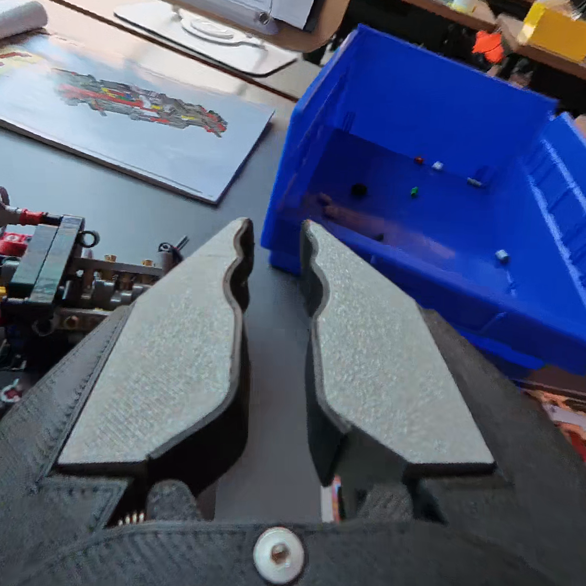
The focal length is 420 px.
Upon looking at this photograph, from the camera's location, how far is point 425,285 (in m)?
0.235

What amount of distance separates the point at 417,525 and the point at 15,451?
59 millimetres

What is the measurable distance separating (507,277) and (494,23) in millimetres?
1425

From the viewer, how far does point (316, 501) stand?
0.602ft

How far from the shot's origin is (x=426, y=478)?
0.066 m

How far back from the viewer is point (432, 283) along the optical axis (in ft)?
0.765

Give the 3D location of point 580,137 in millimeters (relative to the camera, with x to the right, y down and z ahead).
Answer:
(235, -130, 345)

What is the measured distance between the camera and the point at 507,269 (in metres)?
0.360

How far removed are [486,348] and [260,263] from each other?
15.8cm

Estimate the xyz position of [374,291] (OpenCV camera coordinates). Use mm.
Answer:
(19, -1, 102)

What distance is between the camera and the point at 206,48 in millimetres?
517

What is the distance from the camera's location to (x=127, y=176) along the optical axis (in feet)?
0.967

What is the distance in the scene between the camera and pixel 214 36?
54.5 cm

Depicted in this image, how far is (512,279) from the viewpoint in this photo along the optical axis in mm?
349

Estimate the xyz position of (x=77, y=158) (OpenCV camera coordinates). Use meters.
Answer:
(-0.155, -0.098, 0.291)
